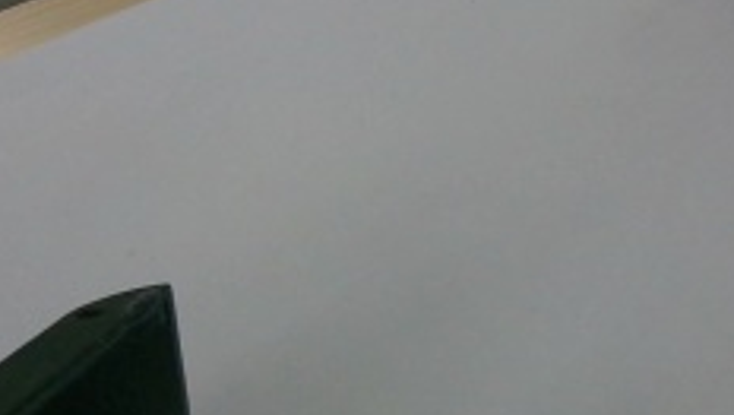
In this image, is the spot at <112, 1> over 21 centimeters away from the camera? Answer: Yep
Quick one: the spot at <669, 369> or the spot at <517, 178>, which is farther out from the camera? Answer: For the spot at <517, 178> versus the spot at <669, 369>, the deeper object is the spot at <517, 178>.
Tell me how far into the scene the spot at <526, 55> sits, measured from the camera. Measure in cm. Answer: The camera sees the spot at <526, 55> at a depth of 30.4 centimeters.
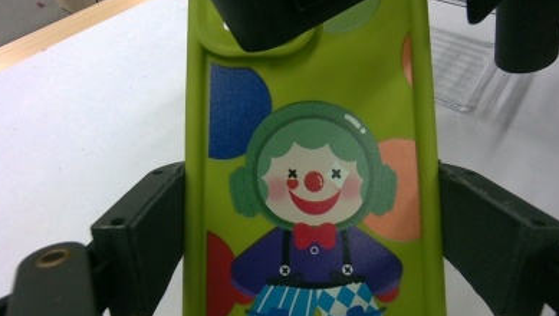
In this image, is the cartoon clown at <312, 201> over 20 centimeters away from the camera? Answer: Nope
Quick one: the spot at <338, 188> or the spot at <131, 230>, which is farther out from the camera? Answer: For the spot at <131, 230> versus the spot at <338, 188>, the deeper object is the spot at <338, 188>.
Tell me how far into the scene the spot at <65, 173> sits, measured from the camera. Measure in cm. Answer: The camera sees the spot at <65, 173> at a depth of 21.8 centimeters.
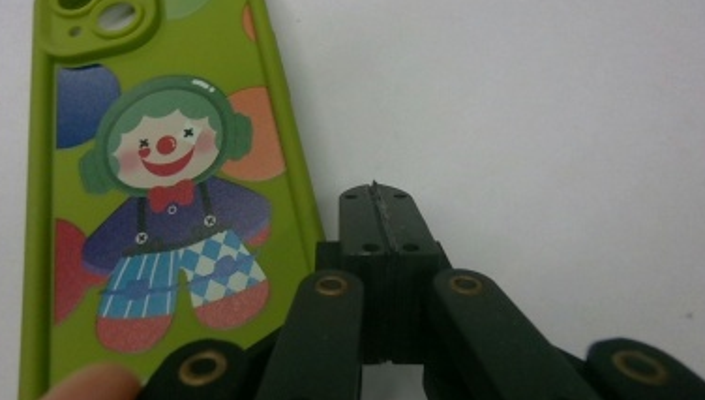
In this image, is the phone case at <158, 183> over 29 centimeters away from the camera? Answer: Nope
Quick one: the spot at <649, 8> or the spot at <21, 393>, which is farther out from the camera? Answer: For the spot at <21, 393> versus the spot at <649, 8>, the deeper object is the spot at <649, 8>.
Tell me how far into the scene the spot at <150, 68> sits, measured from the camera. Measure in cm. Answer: The camera sees the spot at <150, 68> at a depth of 12.7 centimeters.
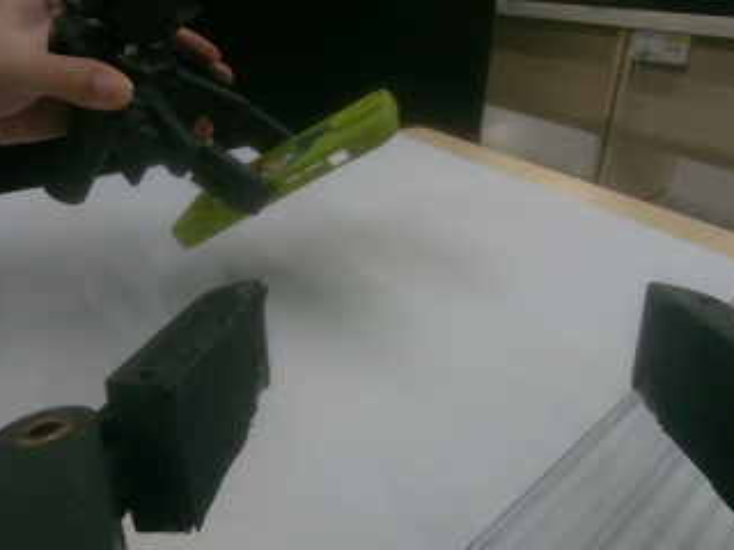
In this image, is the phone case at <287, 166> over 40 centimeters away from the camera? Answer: Nope
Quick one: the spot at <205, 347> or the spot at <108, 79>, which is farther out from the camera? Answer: For the spot at <108, 79> versus the spot at <205, 347>, the deeper object is the spot at <108, 79>.
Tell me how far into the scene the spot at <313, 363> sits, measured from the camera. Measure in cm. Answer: The camera sees the spot at <313, 363> at a depth of 29.0 centimeters.
